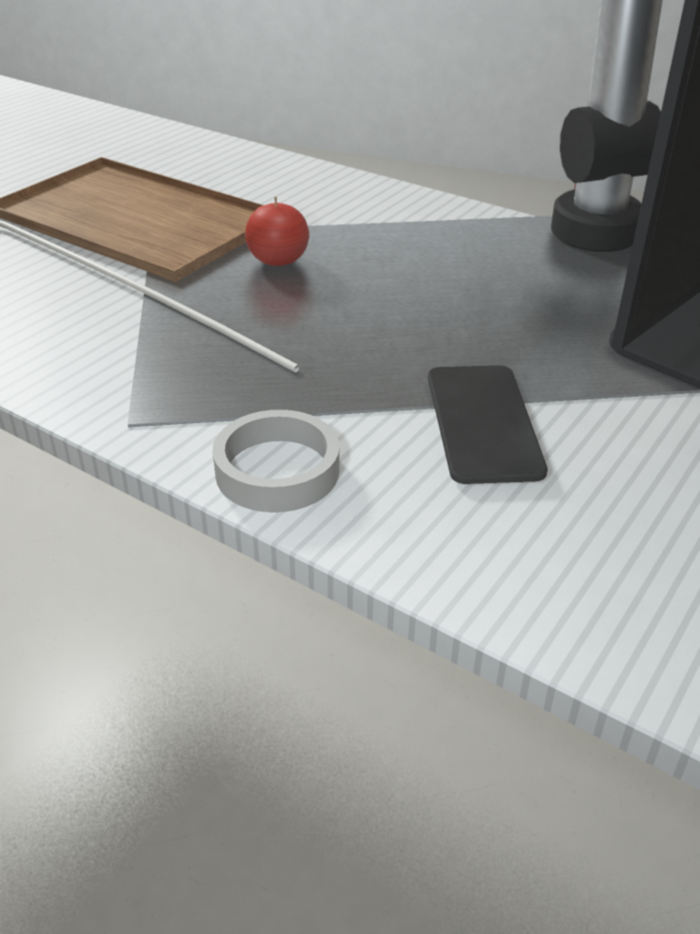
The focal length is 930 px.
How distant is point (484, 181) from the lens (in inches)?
140.67

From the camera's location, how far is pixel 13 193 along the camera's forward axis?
3.533 feet

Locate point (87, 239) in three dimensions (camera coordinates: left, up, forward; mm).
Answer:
(278, 241, 981)

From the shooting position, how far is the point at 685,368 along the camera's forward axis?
0.796 meters

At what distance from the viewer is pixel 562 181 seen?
3.578 meters

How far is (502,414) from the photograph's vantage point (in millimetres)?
744

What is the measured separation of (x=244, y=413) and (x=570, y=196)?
1.617ft

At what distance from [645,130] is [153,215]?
0.537 m

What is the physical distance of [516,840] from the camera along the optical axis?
57.67 inches

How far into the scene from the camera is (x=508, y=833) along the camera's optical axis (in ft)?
4.837

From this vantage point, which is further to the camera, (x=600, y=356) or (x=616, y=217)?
(x=616, y=217)

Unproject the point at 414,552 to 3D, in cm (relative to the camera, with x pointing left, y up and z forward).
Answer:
(-4.4, -5.8, 63.5)

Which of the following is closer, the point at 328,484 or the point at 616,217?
the point at 328,484

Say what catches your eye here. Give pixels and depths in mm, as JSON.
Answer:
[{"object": "tray", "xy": [133, 216], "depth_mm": 1049}, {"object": "phone", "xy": [485, 426], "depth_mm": 731}]

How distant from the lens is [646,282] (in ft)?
2.057

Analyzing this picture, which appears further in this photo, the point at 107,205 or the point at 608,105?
the point at 107,205

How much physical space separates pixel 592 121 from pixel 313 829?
3.664 feet

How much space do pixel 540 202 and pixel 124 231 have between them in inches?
105.79
